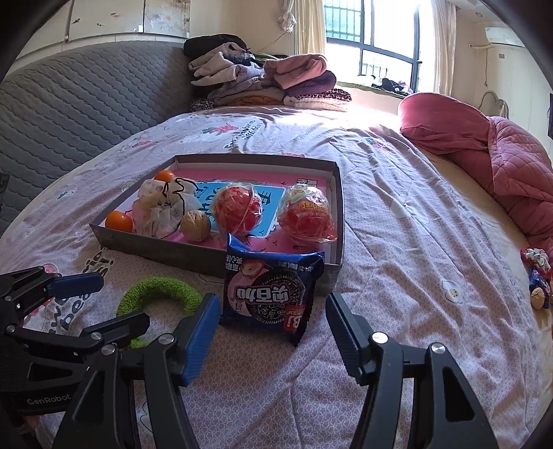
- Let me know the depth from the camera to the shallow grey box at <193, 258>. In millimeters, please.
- 176 millimeters.
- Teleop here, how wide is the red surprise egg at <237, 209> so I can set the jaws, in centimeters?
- 4.6 centimeters.
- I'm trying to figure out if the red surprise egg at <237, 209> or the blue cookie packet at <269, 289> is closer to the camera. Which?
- The blue cookie packet.
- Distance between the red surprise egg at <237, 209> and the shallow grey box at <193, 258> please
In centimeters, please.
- 5.8 centimeters.
